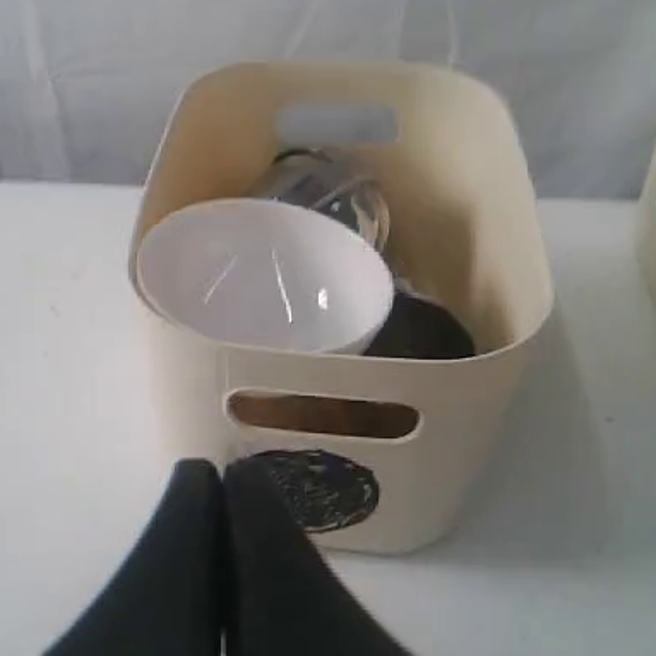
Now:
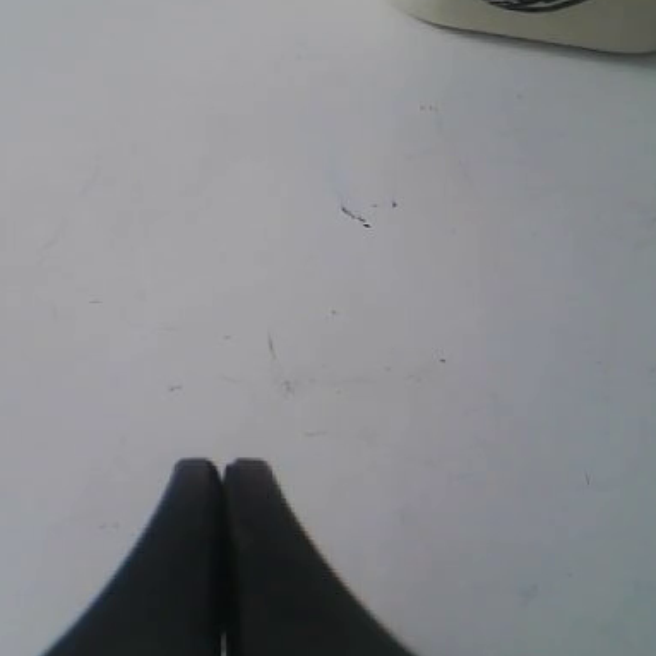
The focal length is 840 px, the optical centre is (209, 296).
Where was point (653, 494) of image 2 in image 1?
out of view
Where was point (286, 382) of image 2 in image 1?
out of view
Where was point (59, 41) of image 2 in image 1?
out of view
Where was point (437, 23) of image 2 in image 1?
hidden
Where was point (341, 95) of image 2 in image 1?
hidden
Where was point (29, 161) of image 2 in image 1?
out of view
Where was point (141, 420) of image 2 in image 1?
out of view
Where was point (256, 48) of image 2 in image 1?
[62, 585]
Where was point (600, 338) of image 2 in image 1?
out of view
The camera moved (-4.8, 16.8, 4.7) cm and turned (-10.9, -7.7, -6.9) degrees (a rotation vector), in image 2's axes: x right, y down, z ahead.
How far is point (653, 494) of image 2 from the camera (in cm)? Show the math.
Same point in image 1: out of view, so can't triangulate
Depth: about 23.7 cm
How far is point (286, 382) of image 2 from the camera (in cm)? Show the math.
Same point in image 1: out of view, so can't triangulate
Depth: about 26.0 cm
